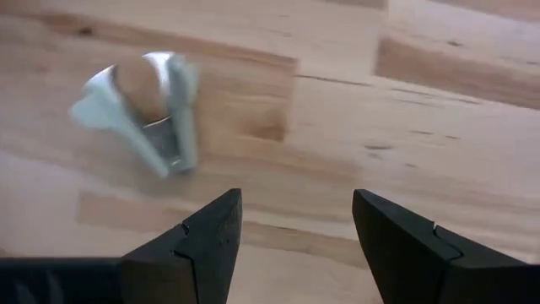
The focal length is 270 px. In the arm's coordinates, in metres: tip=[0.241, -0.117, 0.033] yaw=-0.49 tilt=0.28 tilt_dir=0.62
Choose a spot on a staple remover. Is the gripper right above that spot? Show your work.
Staple remover: pixel (182, 110)
Where the gripper would land: (279, 179)
Offset right in the image: about -0.052 m
Offset up in the image: about 0.039 m
Image right, in the arm's axes = (cos(yaw), sin(yaw)) = (cos(-0.49), sin(-0.49)) = (0.882, -0.471)
Image up, in the arm's axes = (-sin(yaw), cos(yaw)) = (0.471, 0.882)
Move = offset right * image right + offset up * image up = -0.052 * (0.882, -0.471) + 0.039 * (0.471, 0.882) = (-0.027, 0.059) m
Target = tip + move = (0.241, -0.117) + (-0.027, 0.059) = (0.214, -0.058) m
Distance to move = sqrt((-0.027)^2 + 0.059^2) = 0.065 m
Lined up (within 0.02 m)? 0.065 >= 0.02, so no
